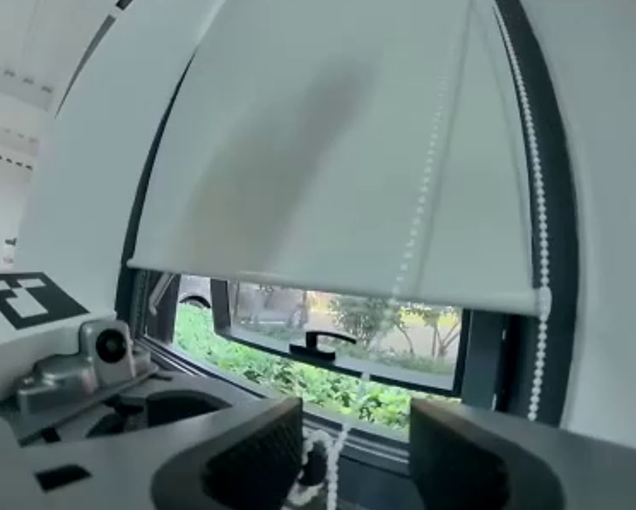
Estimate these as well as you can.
**how far away is the surface at column 255, row 77 from the camera in this shot**
That's 0.413m.

**How far back from the lens is the surface at column 250, row 264?**
Roughly 0.314m from the viewpoint.

**Quick one: depth of the surface at column 433, row 384?**
It's roughly 0.412m from the lens.

**Which is nearer to the camera, would you say: the surface at column 178, row 144 or the surface at column 395, row 221?**
It's the surface at column 395, row 221.

**Distance of the surface at column 142, row 250 from the lens?**
Around 0.510m.

**Tell me how far into the scene the surface at column 353, row 505 sits, measured from the camera.**
Approximately 0.232m.

**Measure how far the surface at column 250, row 264 and the surface at column 255, row 77 are from each other.**
That's roughly 0.340m.

